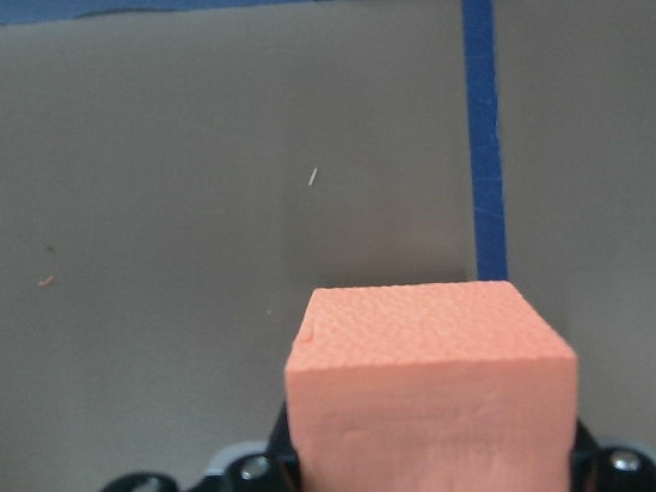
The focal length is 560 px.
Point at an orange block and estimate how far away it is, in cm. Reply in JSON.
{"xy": [424, 387], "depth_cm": 11.4}
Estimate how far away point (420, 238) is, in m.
0.176
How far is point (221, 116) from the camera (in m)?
0.171
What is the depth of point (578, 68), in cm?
17.6
